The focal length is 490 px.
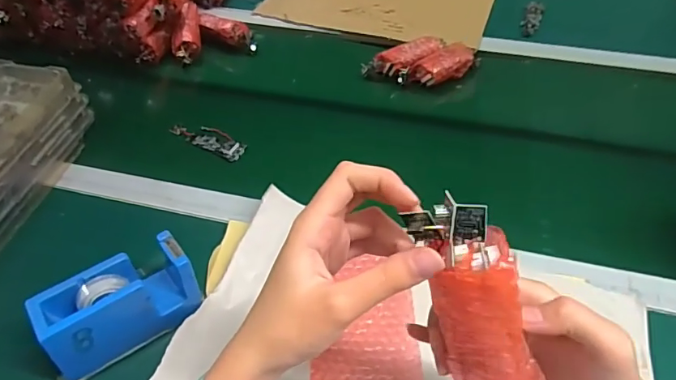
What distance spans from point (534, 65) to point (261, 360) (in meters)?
0.697

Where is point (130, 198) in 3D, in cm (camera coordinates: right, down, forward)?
(-24.4, 1.0, 55.5)

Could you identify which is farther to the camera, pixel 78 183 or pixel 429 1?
pixel 429 1

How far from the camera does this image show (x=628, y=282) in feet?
1.673

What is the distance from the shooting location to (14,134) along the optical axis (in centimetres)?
52.1

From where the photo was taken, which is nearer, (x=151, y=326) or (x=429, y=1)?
(x=151, y=326)

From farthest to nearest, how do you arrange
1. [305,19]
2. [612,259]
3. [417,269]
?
1. [305,19]
2. [612,259]
3. [417,269]

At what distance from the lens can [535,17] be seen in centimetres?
88.4

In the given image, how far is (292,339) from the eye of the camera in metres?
0.238

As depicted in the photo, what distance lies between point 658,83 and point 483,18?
27.9cm

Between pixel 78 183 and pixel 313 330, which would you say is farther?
pixel 78 183

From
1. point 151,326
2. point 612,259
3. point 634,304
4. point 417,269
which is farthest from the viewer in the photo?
point 612,259

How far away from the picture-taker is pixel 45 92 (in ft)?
1.847

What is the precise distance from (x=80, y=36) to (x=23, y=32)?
0.378 feet

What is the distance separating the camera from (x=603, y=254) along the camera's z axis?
2.154 feet

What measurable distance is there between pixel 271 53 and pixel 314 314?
662 mm

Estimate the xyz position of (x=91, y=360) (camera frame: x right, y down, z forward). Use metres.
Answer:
(-0.207, 0.143, 0.389)

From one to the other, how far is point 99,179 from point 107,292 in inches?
9.07

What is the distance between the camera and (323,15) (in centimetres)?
87.5

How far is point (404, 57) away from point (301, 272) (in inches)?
22.22

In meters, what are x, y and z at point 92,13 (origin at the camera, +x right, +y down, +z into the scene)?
(-0.392, -0.281, 0.752)

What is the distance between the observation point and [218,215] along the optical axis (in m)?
0.539

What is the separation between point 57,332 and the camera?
35.7 centimetres
